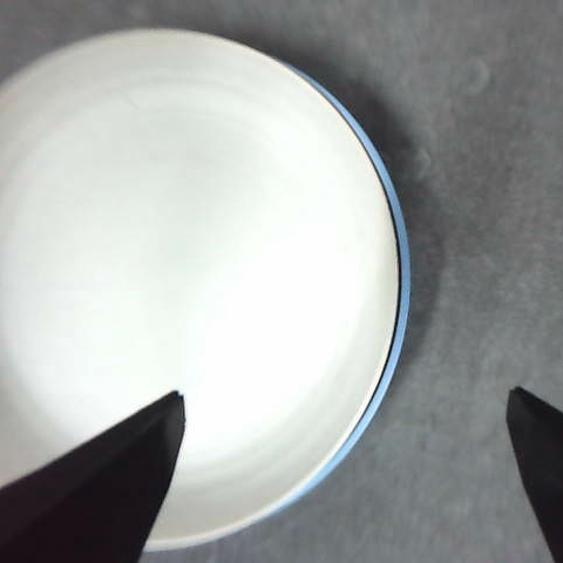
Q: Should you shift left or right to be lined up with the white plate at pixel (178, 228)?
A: left
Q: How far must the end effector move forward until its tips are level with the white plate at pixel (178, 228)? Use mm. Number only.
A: 127
